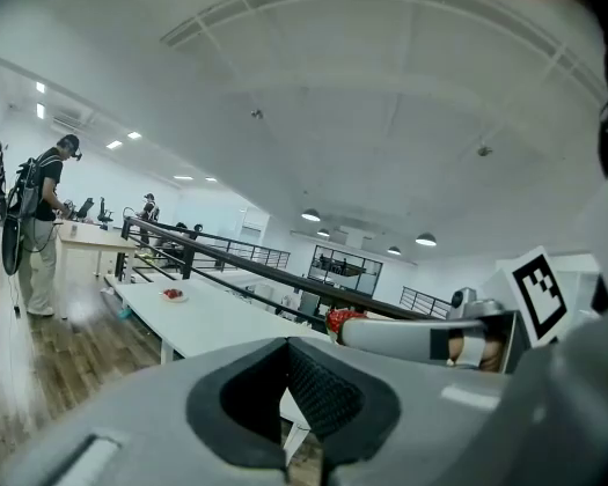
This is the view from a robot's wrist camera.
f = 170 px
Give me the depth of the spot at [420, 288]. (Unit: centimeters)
677 centimeters
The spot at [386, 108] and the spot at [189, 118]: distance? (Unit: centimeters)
314 centimeters
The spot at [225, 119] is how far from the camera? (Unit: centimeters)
270 centimeters
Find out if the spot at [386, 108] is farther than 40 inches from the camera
Yes
